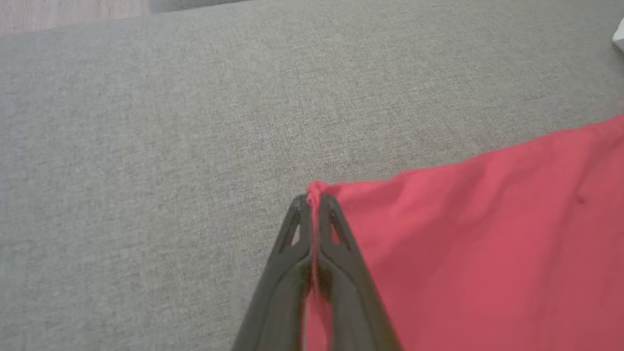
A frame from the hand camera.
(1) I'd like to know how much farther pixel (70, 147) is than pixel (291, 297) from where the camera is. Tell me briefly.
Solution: Roughly 0.095 metres farther from the camera.
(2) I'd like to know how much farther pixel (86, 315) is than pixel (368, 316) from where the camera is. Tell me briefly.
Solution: Roughly 0.064 metres farther from the camera.
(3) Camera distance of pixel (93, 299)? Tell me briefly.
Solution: Approximately 0.129 metres.
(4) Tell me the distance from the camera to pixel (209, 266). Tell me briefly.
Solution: 0.138 metres.
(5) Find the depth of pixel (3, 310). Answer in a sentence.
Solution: Pixel (3, 310) sits about 0.126 metres away.
